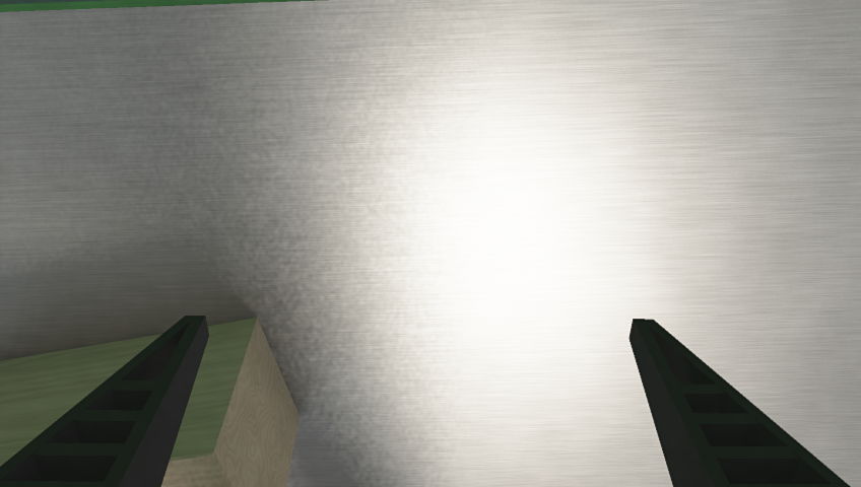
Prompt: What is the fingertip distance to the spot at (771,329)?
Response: around 25 centimetres

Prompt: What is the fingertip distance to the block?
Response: around 17 centimetres

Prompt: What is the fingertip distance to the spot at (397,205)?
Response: around 17 centimetres

